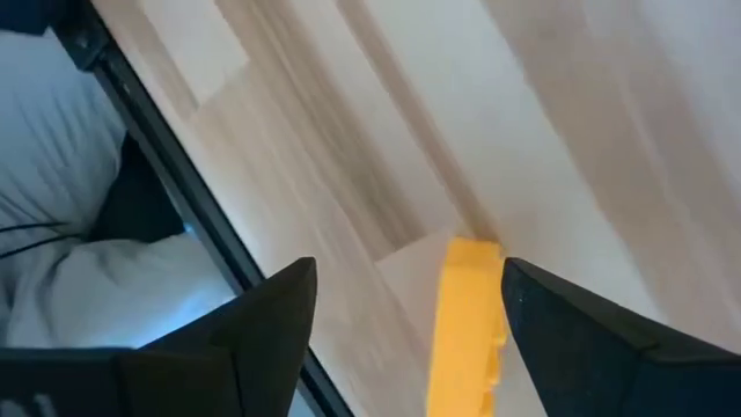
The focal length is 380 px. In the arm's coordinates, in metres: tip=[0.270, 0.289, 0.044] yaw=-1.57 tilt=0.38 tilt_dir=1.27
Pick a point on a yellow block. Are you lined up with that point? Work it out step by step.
Yellow block: at (466, 324)
Where the gripper would land: (442, 232)
Error right in the image ~ 0.015 m
Error up in the image ~ -0.019 m
Image right, in the arm's axes = (cos(yaw), sin(yaw)) = (cos(-1.57), sin(-1.57)) = (0.001, -1.000)
Image up, in the arm's axes = (-sin(yaw), cos(yaw)) = (1.000, 0.001)
Move = error right * image right + error up * image up = 0.015 * (0.001, -1.000) + (-0.019) * (1.000, 0.001) = (-0.019, -0.015) m
New position = tip + move = (0.270, 0.289) + (-0.019, -0.015) = (0.251, 0.274) m
Length of the move = sqrt((-0.019)**2 + (-0.015)**2) = 0.024 m
Lined up (within 0.02 m)? 0.024 >= 0.02, so no
